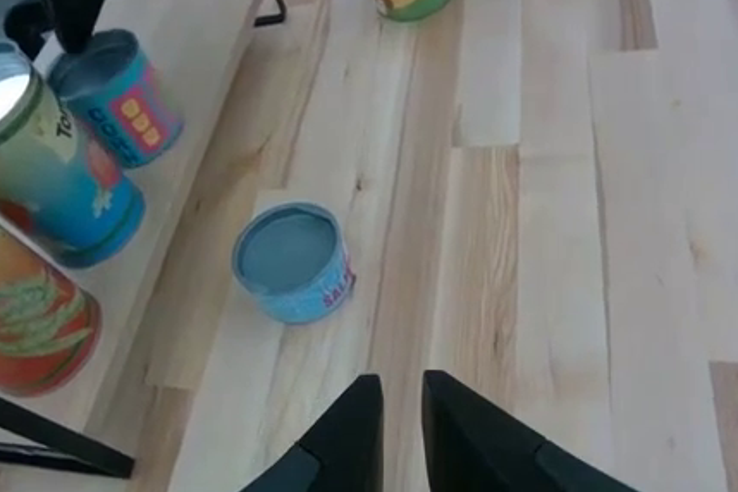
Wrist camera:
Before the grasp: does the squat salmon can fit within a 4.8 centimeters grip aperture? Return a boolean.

false

